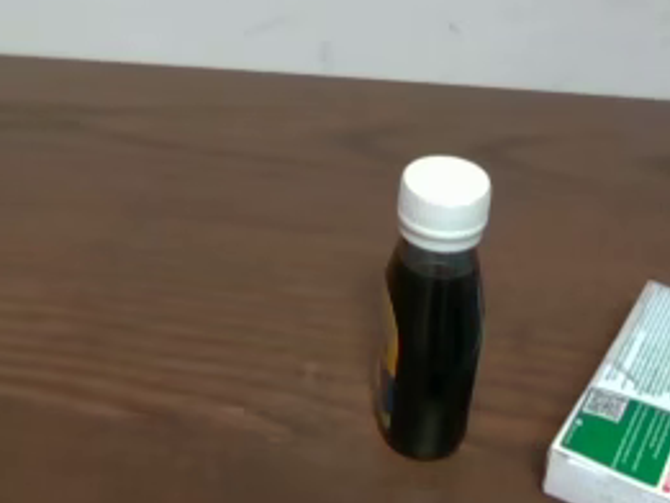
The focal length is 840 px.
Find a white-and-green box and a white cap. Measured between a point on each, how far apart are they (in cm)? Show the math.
White-and-green box: pixel (630, 455), depth: about 28.4 cm
White cap: pixel (442, 180), depth: about 26.9 cm
Offset in the image plane: about 11.4 cm
Depth offset = 28.4 - 26.9 = 1.5 cm
Total distance = sqrt(offset in the image plane^2 + depth offset^2) = sqrt(11.4^2 + 1.5^2) = 11.5 cm
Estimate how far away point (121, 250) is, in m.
0.426
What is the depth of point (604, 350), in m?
0.372
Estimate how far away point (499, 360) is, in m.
0.363
